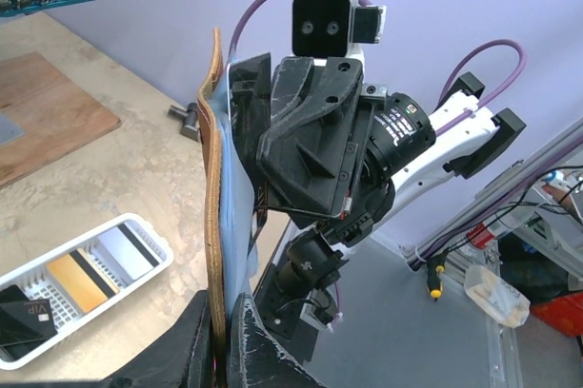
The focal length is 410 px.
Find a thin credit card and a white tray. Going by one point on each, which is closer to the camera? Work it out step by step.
Thin credit card: pixel (14, 322), depth ≈ 47.3 cm
White tray: pixel (31, 278), depth ≈ 53.1 cm
Compare the depths: 47.3 < 53.1
Answer: thin credit card
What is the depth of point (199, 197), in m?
0.773
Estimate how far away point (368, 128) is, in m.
0.268
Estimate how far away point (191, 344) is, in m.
0.093
